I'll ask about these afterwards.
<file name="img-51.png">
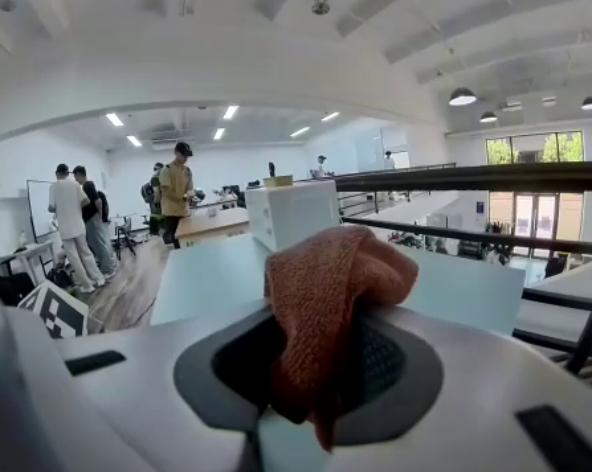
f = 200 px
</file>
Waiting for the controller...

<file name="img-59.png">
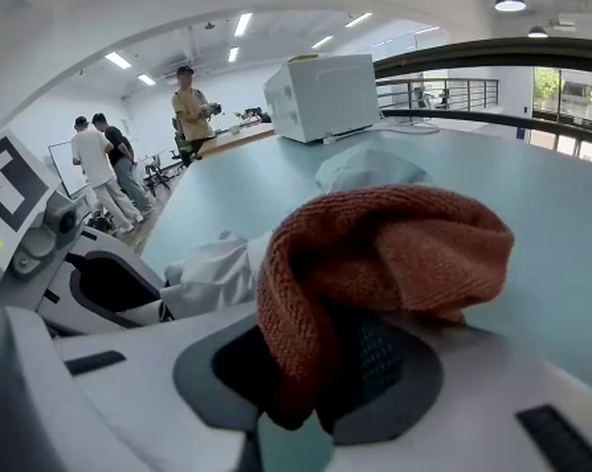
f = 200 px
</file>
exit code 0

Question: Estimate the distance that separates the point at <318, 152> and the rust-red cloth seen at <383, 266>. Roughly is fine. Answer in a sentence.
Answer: Going straight from the point at <318, 152> to the rust-red cloth seen at <383, 266> covers 50 cm.

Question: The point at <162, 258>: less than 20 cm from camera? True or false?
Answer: false

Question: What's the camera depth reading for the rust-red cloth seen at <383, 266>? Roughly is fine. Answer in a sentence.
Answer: From the viewpoint of this photo, the rust-red cloth seen at <383, 266> is 8 cm away.

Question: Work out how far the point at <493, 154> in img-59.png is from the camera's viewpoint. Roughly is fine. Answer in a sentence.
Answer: The z-distance from the camera to the point at <493, 154> in img-59.png is 28 cm.

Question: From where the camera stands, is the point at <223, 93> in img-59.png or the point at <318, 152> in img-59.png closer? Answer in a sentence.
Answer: Comparing the point at <223, 93> in img-59.png with the point at <318, 152> in img-59.png, the nearer to the camera is the point at <318, 152> in img-59.png.

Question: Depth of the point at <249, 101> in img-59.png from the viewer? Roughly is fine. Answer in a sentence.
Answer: The camera sees the point at <249, 101> in img-59.png at a depth of 493 cm.

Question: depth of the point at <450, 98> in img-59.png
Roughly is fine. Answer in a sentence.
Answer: Relative to the camera, the point at <450, 98> in img-59.png sits at a depth of 339 cm.

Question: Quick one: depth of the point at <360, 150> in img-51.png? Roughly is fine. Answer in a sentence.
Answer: The distance from the camera to the point at <360, 150> in img-51.png is 522 cm.

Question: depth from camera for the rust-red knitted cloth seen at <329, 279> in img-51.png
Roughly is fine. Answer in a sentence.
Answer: The image puts the rust-red knitted cloth seen at <329, 279> in img-51.png at a depth of 8 cm.

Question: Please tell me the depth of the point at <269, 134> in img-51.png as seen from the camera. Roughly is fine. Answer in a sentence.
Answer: In camera coordinates, the point at <269, 134> in img-51.png has a depth of 543 cm.

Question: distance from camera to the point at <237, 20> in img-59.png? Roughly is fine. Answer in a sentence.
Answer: Seen from the camera, the point at <237, 20> in img-59.png lies at a depth of 279 cm.

